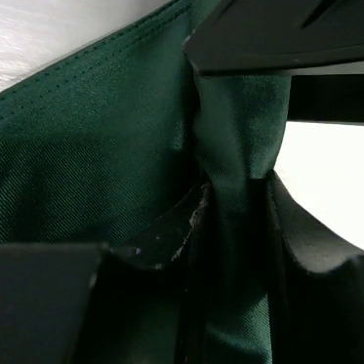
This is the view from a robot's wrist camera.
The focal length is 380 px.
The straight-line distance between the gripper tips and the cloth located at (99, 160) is 0.05 meters.
